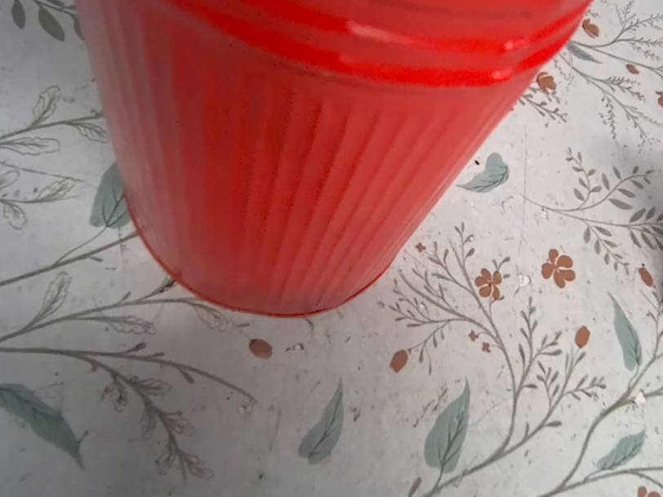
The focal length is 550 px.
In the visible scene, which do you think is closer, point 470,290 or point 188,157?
point 188,157

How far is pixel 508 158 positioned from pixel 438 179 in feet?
0.461

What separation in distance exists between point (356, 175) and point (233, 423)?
112 millimetres

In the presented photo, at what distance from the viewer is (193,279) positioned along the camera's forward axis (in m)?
0.183

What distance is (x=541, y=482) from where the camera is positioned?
0.650 feet

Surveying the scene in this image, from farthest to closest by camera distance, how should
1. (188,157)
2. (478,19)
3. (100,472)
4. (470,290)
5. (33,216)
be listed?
1. (470,290)
2. (33,216)
3. (100,472)
4. (188,157)
5. (478,19)

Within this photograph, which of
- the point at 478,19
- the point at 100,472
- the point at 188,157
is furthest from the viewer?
the point at 100,472

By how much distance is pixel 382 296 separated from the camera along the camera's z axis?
0.210 metres

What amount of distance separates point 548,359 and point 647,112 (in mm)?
150

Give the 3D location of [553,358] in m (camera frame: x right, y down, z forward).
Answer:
(0.093, 0.043, 0.215)

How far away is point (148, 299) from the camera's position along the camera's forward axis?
195 mm

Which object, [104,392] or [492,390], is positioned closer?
[104,392]

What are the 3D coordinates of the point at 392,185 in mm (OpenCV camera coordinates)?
(13, -12, 109)

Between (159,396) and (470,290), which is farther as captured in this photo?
(470,290)

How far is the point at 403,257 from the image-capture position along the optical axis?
0.216 m

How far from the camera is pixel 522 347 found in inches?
8.44

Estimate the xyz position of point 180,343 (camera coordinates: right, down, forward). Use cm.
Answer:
(-4.7, 2.9, 19.2)

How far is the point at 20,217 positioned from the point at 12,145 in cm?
2.4

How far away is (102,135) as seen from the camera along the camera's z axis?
210 millimetres

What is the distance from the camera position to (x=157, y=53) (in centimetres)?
8.6

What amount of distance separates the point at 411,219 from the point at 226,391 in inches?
3.53

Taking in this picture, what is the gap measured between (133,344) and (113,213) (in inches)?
1.69

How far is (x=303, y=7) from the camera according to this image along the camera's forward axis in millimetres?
67
